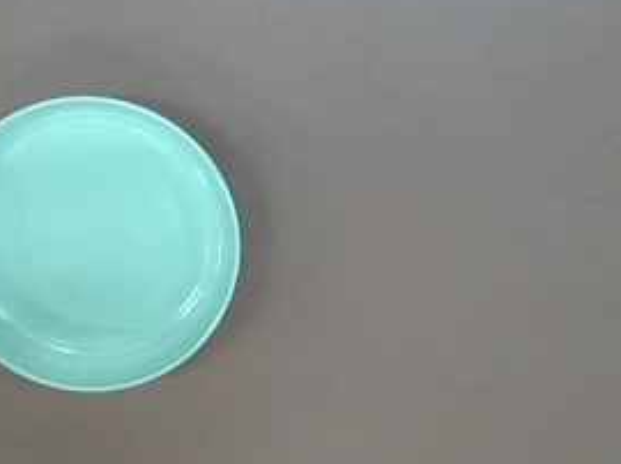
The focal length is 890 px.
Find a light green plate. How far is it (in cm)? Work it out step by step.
Position in the image: (88, 223)
Opposite edges: (88, 97), (88, 389)
Apparent span = 389 - 97 = 292 px
Real span ≈ 19.6 cm
Distance from the camera = focal length * real span / apparent span = 890 * 19.6 / 292 = 59.7 cm
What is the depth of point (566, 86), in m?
0.579
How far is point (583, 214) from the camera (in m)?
0.594
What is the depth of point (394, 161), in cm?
59.0
